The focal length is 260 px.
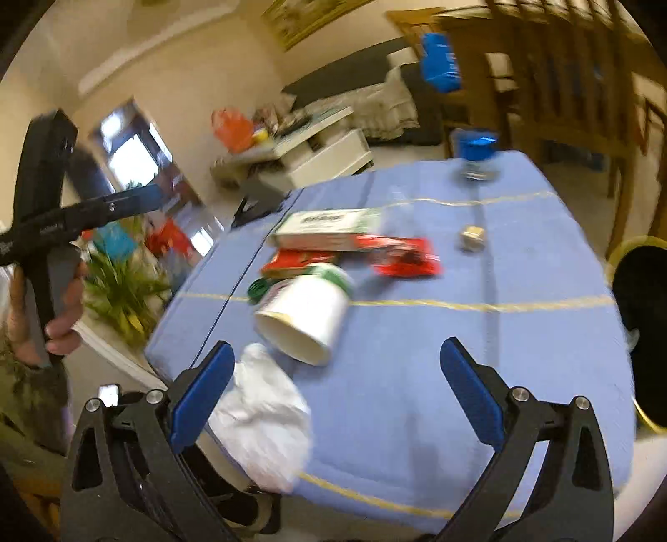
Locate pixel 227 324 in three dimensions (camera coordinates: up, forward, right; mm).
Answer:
(-76, 317, -147)

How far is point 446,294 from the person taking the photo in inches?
8.45

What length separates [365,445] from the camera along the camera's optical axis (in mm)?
150

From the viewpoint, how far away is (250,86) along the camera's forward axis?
271.7cm

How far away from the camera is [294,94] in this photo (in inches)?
107.14

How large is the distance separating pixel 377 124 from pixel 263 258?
1581mm

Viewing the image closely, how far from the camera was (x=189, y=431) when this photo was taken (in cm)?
6.3

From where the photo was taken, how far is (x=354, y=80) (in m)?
2.02

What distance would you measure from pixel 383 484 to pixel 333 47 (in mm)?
3184

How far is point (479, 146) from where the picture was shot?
0.881 feet

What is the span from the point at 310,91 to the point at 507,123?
2661 mm

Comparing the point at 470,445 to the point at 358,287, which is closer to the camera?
the point at 470,445

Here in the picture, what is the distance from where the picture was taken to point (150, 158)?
2.35 meters

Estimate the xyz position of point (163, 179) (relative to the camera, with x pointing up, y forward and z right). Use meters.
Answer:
(1.133, 2.560, -2.198)

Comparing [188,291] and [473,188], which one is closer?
[473,188]

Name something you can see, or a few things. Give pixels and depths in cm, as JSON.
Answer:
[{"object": "cup", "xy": [304, 317], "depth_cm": 18.8}, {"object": "green plant", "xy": [121, 292], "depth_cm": 57.7}]

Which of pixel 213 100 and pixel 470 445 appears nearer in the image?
pixel 470 445

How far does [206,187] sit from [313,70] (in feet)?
6.57
